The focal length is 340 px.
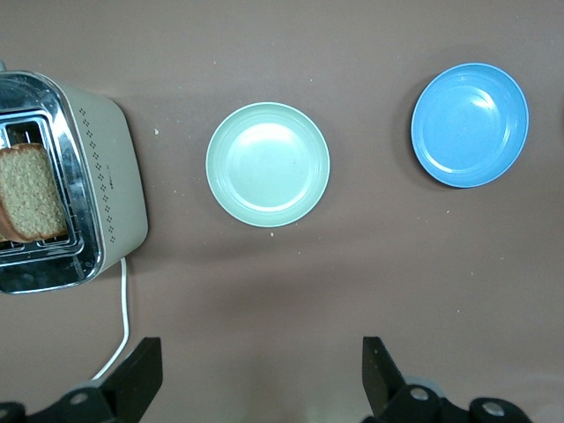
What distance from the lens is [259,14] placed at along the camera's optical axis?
1.750ft

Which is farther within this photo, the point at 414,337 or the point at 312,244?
the point at 414,337

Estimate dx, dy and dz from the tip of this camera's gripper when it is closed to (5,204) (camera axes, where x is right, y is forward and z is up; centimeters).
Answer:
(-27.2, 17.9, 7.3)

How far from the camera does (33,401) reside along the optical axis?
0.622 metres

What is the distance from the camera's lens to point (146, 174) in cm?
56.5

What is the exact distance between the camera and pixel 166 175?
0.568 meters

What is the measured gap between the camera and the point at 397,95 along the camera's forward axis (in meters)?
0.565

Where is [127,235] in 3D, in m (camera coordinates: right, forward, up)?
(-0.223, 0.482, -0.029)

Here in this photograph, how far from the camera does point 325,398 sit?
0.655 m

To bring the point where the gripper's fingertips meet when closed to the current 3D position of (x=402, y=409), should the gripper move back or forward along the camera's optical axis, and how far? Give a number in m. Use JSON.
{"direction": "back", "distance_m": 0.068}

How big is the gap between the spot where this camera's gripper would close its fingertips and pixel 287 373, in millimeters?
532

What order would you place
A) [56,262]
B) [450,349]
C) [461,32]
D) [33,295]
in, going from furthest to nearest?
1. [450,349]
2. [33,295]
3. [461,32]
4. [56,262]

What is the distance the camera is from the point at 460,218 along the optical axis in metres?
0.606

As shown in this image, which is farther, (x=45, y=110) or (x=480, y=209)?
(x=480, y=209)

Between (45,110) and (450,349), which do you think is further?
(450,349)

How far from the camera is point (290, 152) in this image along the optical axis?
566 millimetres

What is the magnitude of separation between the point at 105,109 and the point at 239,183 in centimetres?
22.1

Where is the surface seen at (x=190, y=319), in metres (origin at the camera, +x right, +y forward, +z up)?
(-0.169, 0.613, -0.188)

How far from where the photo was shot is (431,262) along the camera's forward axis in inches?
24.36

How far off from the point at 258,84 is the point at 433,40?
294 mm

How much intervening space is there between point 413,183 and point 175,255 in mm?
431

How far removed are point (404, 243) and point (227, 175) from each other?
33.2 centimetres

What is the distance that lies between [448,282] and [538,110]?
1.098 ft

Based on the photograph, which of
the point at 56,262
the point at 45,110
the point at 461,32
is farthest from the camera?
the point at 461,32

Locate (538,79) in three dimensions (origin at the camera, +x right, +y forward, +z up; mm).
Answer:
(427, 572, 229)

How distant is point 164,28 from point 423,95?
42.5cm

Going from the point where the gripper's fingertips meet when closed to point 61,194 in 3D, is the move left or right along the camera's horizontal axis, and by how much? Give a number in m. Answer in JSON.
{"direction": "left", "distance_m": 0.245}
